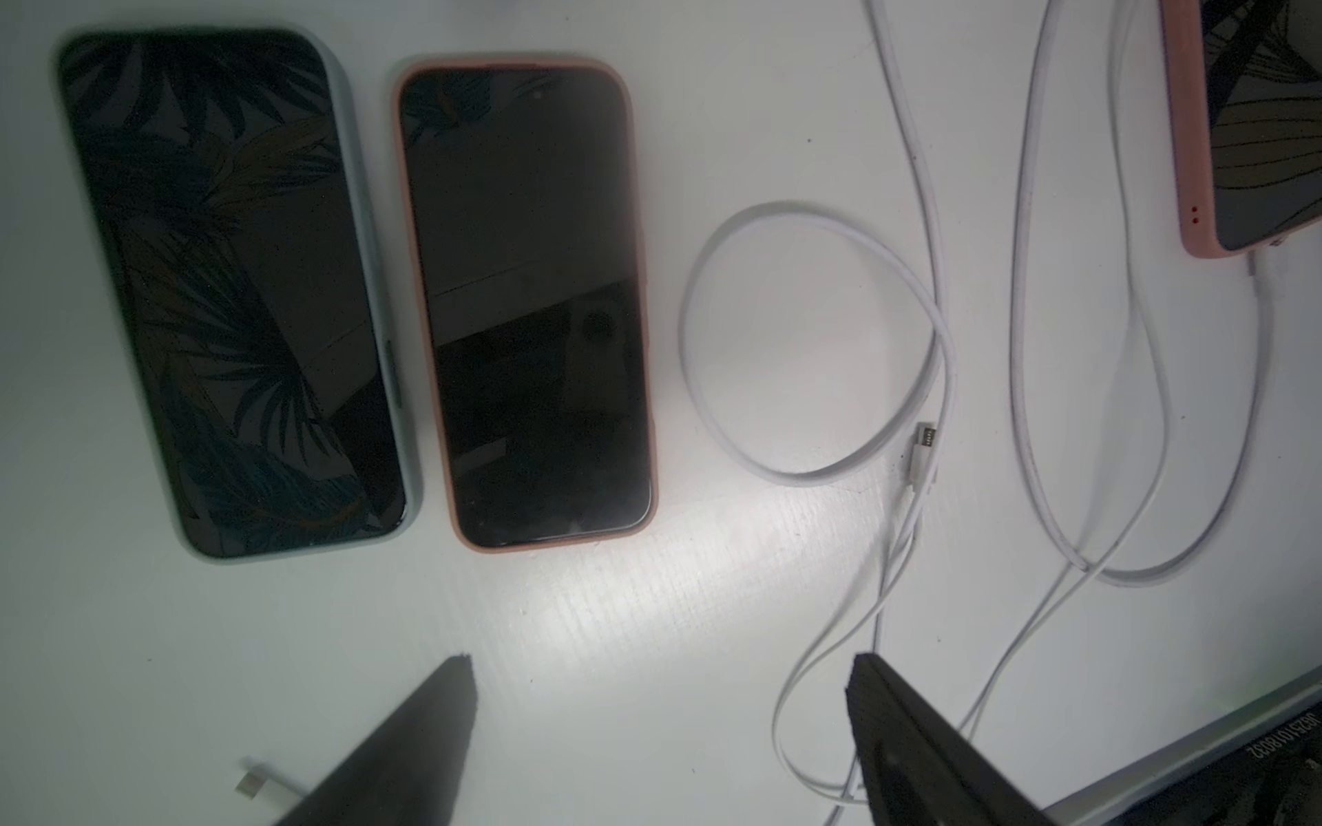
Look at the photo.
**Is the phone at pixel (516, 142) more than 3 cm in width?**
yes

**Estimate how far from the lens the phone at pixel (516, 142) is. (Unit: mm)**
146

